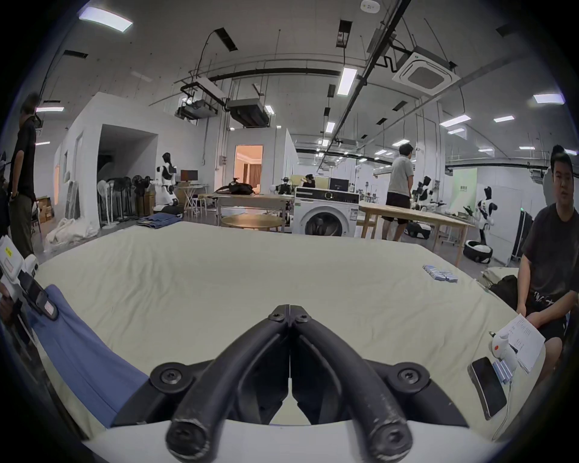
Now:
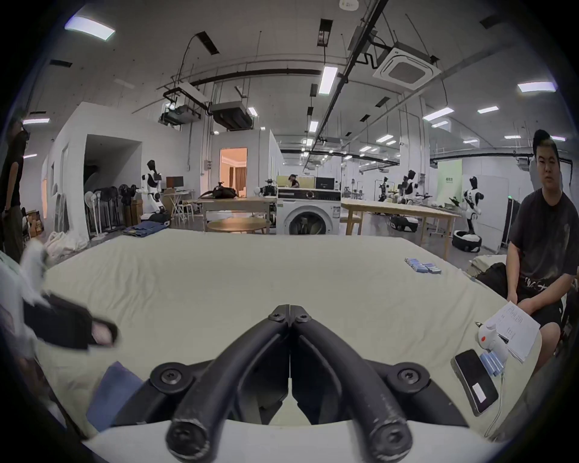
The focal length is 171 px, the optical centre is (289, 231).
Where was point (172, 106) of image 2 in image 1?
[189, 100]
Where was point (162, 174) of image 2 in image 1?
[177, 167]
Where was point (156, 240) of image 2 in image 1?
[171, 232]
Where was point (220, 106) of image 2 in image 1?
[237, 103]
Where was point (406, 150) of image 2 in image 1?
[422, 156]
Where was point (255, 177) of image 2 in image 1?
[270, 175]
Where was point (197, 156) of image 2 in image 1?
[212, 151]
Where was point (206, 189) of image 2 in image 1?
[221, 184]
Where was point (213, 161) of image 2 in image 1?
[229, 157]
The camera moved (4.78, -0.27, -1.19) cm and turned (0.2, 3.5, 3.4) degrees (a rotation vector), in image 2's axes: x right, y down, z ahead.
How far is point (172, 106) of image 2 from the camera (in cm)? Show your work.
In image 1: (189, 100)
Lens distortion: too large to triangulate
Depth ≈ 366.4 cm
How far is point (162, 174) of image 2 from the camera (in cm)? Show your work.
In image 1: (177, 167)
Lens distortion: too large to triangulate
Depth ≈ 433.1 cm
